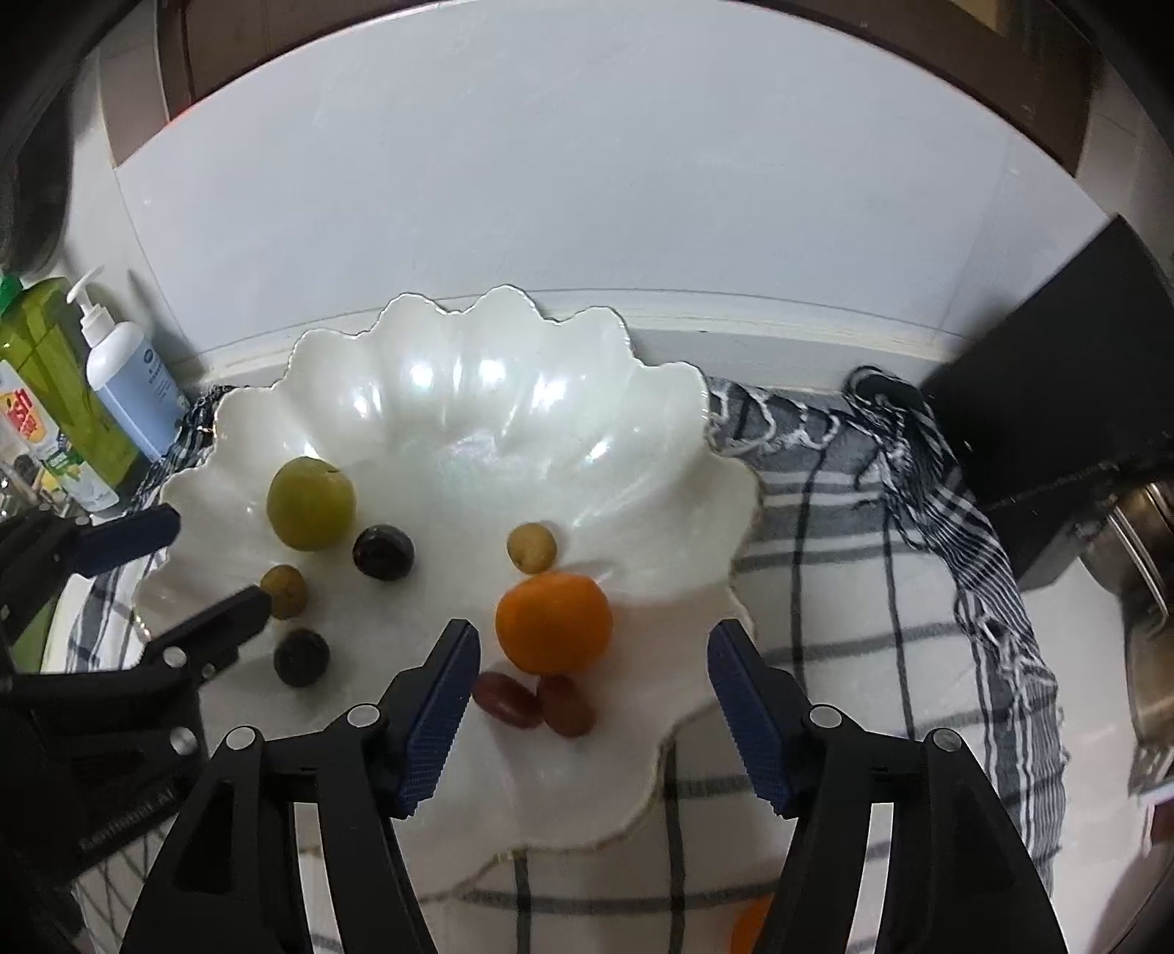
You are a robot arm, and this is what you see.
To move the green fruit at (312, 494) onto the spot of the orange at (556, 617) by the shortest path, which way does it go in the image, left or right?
right
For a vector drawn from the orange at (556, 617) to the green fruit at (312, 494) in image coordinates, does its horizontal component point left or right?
left
